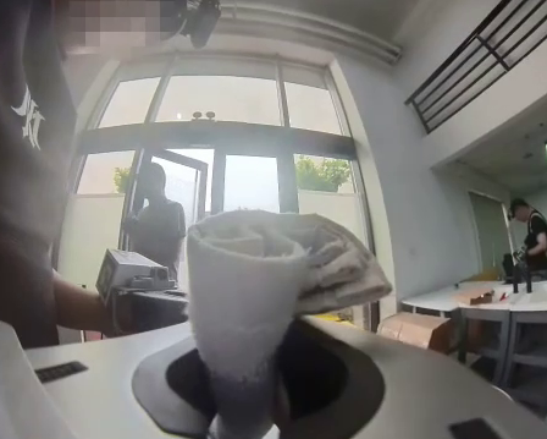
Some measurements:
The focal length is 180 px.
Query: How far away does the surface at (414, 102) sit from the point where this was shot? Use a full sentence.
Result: From the viewpoint of this photo, the surface at (414, 102) is 247 centimetres away.
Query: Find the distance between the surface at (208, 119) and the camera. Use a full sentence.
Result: The surface at (208, 119) sits 193 centimetres from the camera.
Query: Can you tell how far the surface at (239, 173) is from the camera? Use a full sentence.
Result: The depth of the surface at (239, 173) is 196 centimetres.
